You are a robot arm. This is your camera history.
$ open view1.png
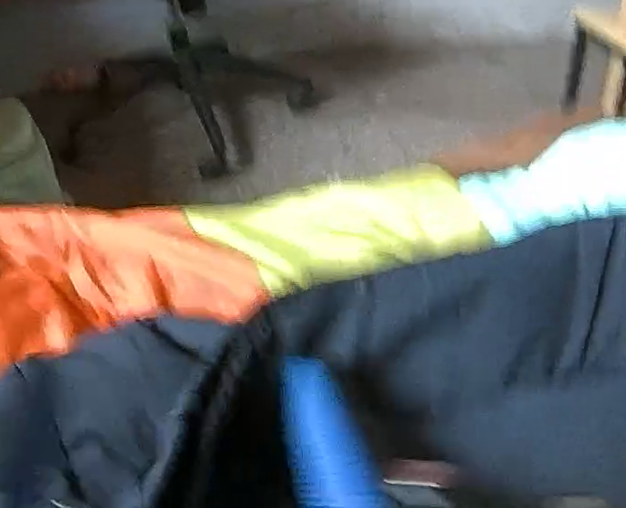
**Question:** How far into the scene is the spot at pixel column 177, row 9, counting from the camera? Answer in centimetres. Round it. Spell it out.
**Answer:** One hundred sixteen centimetres.

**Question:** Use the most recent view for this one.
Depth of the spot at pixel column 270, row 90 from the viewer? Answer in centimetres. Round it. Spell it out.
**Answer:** One hundred fifty-two centimetres.

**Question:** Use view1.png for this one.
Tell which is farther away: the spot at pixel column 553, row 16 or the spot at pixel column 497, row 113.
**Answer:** The spot at pixel column 553, row 16.

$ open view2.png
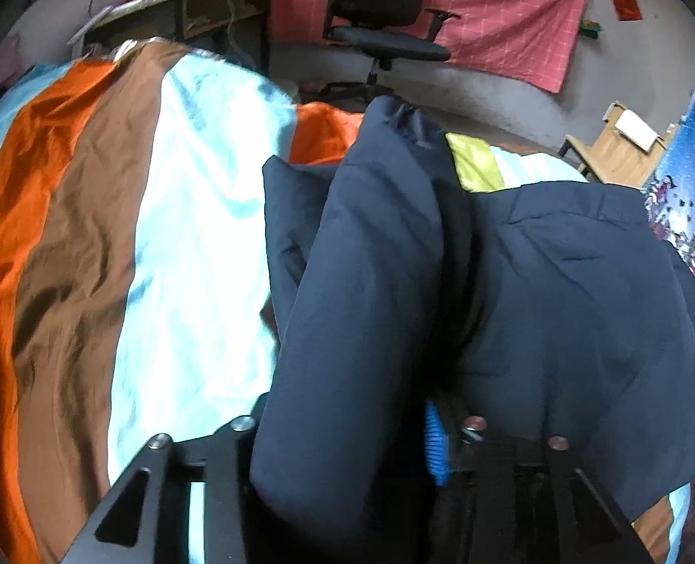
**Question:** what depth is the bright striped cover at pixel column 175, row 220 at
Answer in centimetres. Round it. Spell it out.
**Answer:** Twenty-seven centimetres.

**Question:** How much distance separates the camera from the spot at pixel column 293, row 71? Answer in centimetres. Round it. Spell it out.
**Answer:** One hundred forty-one centimetres.

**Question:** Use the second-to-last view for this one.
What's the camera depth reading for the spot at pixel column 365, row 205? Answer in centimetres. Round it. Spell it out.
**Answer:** Thirty-eight centimetres.

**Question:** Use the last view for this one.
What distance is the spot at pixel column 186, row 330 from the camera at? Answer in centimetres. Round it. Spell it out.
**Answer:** Twenty-two centimetres.

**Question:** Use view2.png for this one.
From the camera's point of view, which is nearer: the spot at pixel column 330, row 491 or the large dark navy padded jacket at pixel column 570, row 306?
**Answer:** The spot at pixel column 330, row 491.

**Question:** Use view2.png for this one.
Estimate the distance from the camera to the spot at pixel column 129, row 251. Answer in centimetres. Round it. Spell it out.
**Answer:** Twenty-five centimetres.

